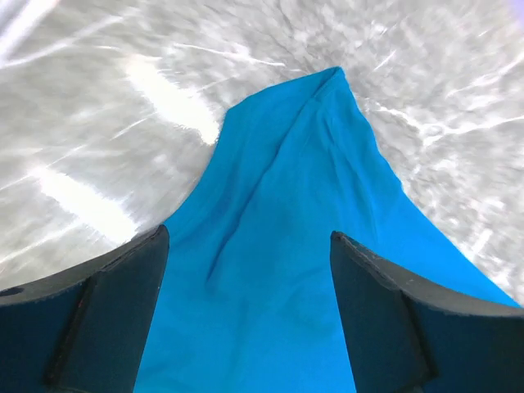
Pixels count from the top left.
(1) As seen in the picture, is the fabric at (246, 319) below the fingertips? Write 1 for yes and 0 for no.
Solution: 1
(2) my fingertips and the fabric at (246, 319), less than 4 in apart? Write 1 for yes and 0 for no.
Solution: 0
